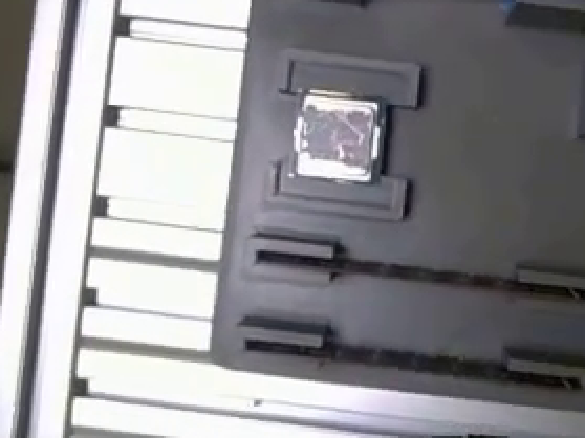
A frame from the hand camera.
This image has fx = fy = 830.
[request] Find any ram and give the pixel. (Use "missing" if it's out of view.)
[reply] (424,273)
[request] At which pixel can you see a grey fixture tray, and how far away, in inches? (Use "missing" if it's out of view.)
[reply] (502,172), 13.8 inches
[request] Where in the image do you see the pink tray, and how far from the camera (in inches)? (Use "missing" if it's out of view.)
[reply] missing
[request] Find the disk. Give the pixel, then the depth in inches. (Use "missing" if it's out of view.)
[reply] missing
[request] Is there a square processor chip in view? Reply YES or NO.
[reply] YES
